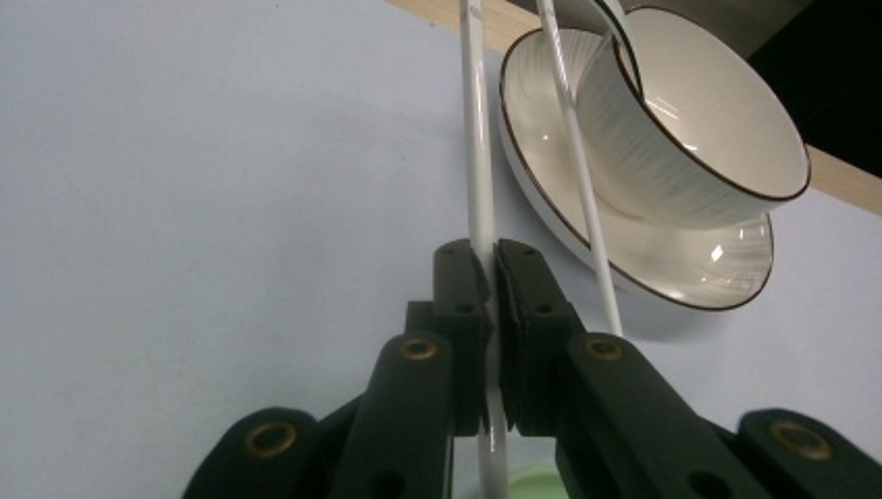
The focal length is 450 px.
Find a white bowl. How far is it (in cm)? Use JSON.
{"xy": [718, 142], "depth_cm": 24.3}
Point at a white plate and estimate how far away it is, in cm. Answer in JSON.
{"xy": [702, 269], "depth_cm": 24.3}
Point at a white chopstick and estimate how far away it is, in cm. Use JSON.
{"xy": [583, 165], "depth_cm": 20.3}
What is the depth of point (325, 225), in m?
0.179
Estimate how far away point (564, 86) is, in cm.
22.3
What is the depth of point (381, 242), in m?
0.186
